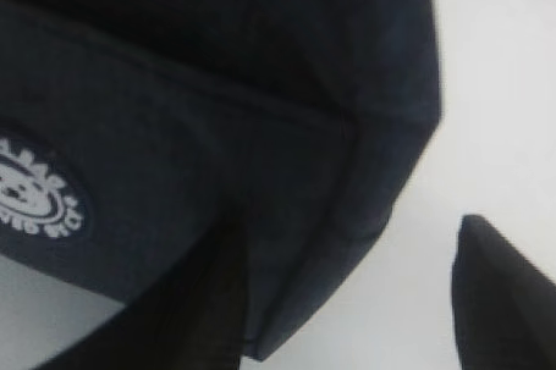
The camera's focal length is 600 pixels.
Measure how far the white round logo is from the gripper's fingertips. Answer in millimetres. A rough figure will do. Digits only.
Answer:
71
